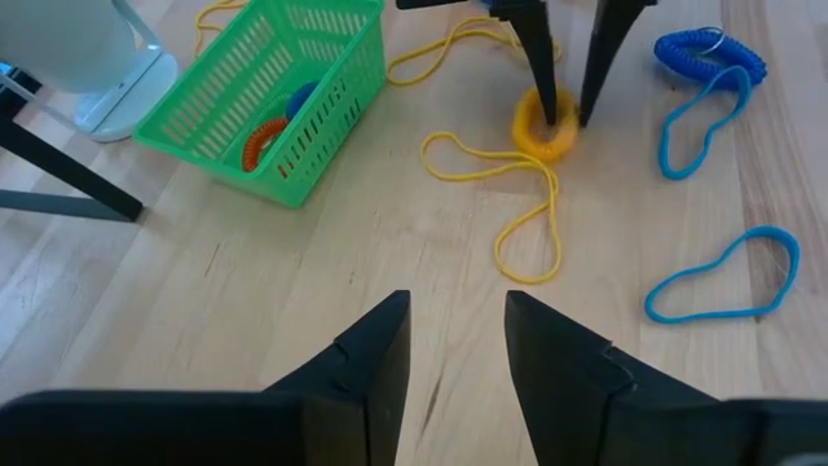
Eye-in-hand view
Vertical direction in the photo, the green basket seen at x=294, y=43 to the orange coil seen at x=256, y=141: down.
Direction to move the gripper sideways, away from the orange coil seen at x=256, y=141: right.
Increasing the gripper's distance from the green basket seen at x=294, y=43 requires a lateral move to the right.
